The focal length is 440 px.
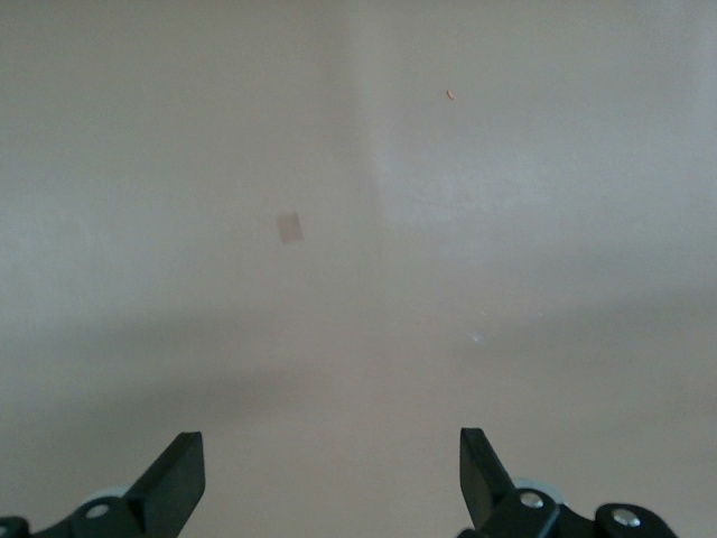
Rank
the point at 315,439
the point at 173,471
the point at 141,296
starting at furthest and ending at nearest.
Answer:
the point at 315,439
the point at 141,296
the point at 173,471

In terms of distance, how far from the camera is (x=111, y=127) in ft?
1.430

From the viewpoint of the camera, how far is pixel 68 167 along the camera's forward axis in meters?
0.434

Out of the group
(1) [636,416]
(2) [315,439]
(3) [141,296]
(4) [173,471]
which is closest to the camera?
(4) [173,471]

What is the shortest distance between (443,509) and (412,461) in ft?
0.233

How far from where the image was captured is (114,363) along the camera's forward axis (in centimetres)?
45.2

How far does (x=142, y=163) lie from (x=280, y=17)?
20.7 cm

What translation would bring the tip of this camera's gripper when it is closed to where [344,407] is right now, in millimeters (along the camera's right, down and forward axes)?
(-9, 86, 319)

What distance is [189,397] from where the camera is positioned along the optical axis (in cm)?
46.3

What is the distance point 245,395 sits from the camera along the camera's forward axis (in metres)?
0.470

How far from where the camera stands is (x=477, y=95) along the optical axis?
1.562 ft

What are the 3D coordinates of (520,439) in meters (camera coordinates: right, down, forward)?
(0.187, 0.196, 0.509)

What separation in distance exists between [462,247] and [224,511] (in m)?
0.394

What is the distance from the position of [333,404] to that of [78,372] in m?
0.268

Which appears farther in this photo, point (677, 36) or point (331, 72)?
point (677, 36)

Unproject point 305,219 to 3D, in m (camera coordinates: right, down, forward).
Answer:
(-0.060, -0.058, 0.464)

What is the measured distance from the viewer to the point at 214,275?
1.501ft

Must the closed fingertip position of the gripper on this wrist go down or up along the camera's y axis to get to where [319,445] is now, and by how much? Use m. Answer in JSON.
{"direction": "down", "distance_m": 0.129}

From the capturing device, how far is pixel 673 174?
0.508 metres

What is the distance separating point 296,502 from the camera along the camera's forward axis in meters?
0.484

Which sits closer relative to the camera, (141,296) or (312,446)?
(141,296)

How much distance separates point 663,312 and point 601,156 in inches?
8.00

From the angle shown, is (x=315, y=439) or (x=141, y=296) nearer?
(x=141, y=296)

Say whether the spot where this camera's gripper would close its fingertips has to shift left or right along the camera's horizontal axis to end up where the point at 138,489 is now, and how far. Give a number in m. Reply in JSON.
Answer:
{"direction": "left", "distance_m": 0.049}

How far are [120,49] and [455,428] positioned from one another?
0.539 m

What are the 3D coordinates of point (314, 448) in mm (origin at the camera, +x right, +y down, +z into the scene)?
(-53, 195, 482)

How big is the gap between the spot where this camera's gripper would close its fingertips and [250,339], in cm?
32.1
